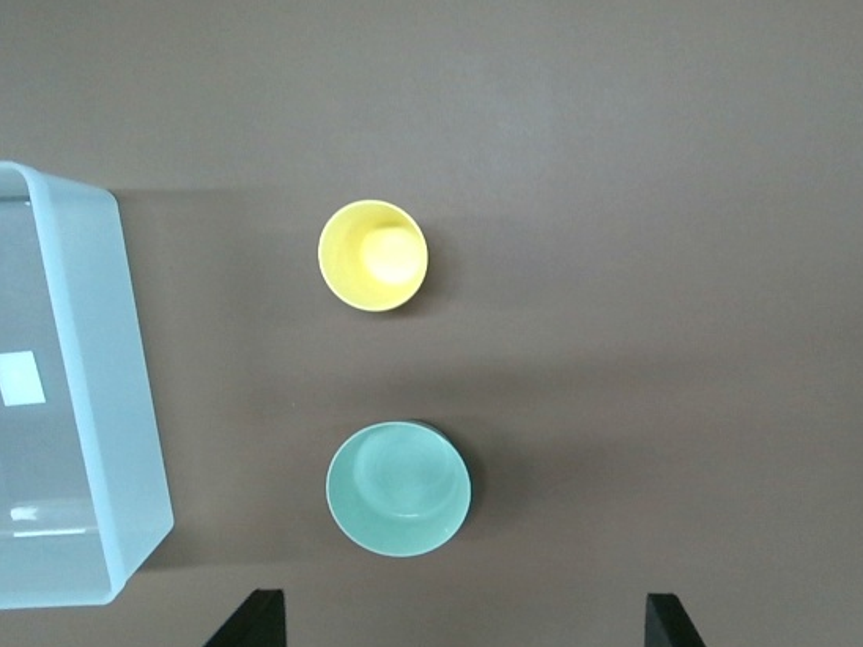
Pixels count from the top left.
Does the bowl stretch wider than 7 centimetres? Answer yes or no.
Yes
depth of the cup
Depth: 49.9 centimetres.
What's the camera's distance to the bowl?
55.4 centimetres, roughly.
